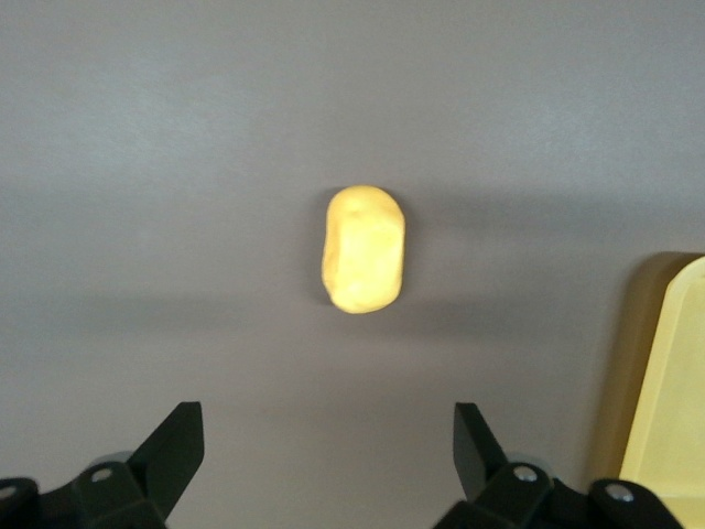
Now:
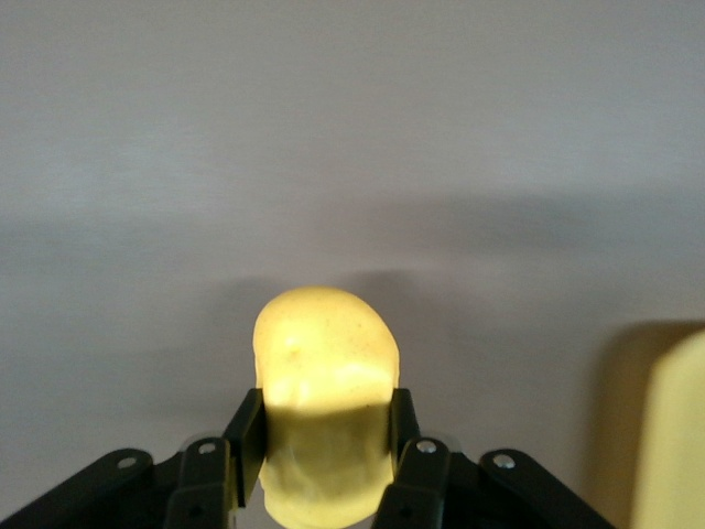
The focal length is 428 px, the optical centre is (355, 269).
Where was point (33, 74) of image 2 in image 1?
[282, 53]
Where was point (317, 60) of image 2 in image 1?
[480, 57]
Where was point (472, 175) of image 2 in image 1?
[574, 146]
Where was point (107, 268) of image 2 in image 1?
[316, 194]
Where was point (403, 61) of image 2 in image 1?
[538, 63]
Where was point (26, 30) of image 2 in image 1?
[282, 23]
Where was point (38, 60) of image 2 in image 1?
[286, 43]
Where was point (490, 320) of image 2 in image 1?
[574, 247]
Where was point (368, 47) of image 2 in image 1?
[515, 52]
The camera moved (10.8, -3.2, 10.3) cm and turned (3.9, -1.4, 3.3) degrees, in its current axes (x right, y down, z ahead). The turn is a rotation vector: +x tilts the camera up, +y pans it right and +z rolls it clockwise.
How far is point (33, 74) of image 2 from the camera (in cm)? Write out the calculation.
Match in image 1: (282, 53)
Lens distortion: small
Without the rotation = (282, 53) rotated by (-3.9, 1.4, -3.3) degrees = (284, 93)
Shift in x = 284 − 33 = 251 px
Pixels from centre = 284 − 355 = -71 px
Depth = (focal length × move right − pixels from centre × move ahead) / shift = (428 × 10.8 − (-71) × 10.3) / 251 = (4622.4 − (-731.3)) / 251 = 5353.7 / 251 = 21.3 cm
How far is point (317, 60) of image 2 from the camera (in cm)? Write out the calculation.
Match in image 1: (480, 57)
Lens distortion: small
Without the rotation = (480, 57) rotated by (-3.9, 1.4, -3.3) degrees = (476, 84)
Shift in x = 476 − 317 = 159 px
Pixels from centre = 476 − 355 = 121 px
Depth = (focal length × move right − pixels from centre × move ahead) / shift = (428 × 10.8 − 121 × 10.3) / 159 = (4622.4 − 1246.3) / 159 = 3376.1 / 159 = 21.2 cm
